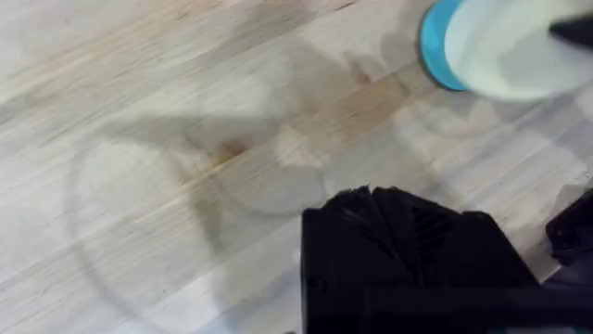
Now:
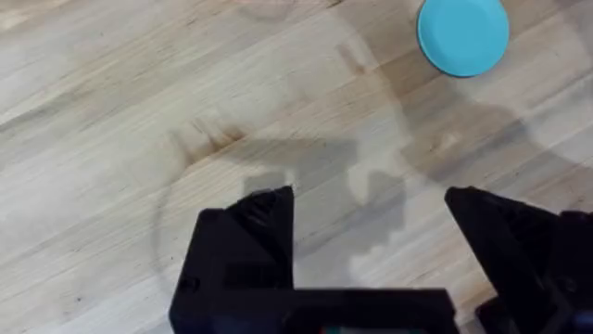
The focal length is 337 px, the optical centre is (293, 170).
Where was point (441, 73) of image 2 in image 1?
[439, 86]
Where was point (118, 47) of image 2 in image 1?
[90, 40]
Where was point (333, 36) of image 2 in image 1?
[339, 42]
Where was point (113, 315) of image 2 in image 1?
out of view
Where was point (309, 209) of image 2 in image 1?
hidden
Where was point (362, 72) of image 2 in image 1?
[367, 82]
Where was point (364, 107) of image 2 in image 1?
[369, 119]
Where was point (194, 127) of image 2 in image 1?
[188, 140]
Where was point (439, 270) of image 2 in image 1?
hidden
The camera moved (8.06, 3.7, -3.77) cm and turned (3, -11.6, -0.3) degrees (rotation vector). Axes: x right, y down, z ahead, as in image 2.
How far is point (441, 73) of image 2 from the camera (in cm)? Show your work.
In image 1: (439, 86)
Lens distortion: small
Corrected for the turn = (439, 86) rotated by (-3, 11.6, 0.3) degrees = (527, 97)
Shift in x = 527 − 441 = 86 px
Pixels from centre = 527 − 293 = 234 px
Depth = (focal length × move right − pixels from centre × move ahead) / shift = (337 × 8.06 − 234 × (-3.77)) / 86 = (2716.22 − (-882.18)) / 86 = 3598.4 / 86 = 41.8 cm
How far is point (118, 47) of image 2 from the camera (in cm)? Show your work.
In image 1: (90, 40)
Lens distortion: small
Corrected for the turn = (90, 40) rotated by (-3, 11.6, 0.3) degrees = (177, 70)
Shift in x = 177 − 118 = 59 px
Pixels from centre = 177 − 293 = -116 px
Depth = (focal length × move right − pixels from centre × move ahead) / shift = (337 × 8.06 − (-116) × (-3.77)) / 59 = (2716.22 − 437.32) / 59 = 2278.9 / 59 = 38.6 cm
